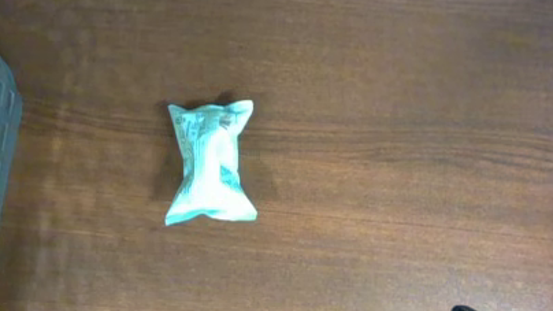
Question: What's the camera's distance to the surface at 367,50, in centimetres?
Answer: 49.6 centimetres

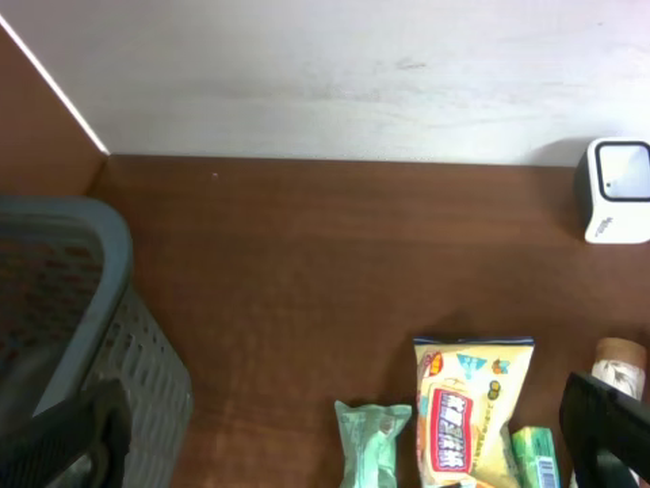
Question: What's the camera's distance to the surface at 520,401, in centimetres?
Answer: 48.3 centimetres

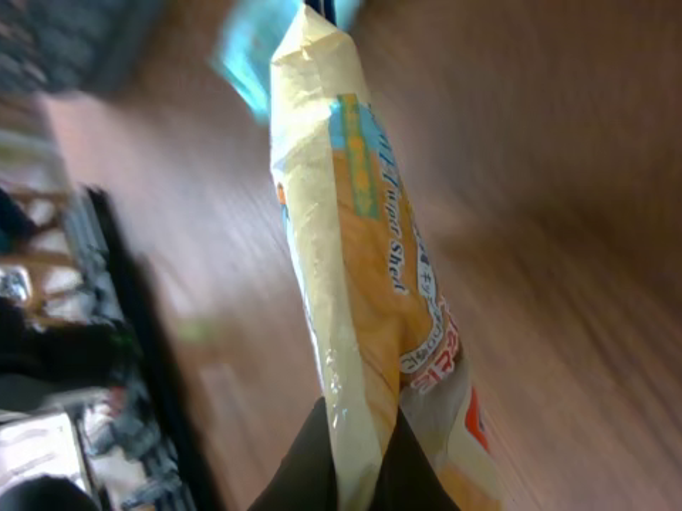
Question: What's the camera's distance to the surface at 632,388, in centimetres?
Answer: 21.3 centimetres

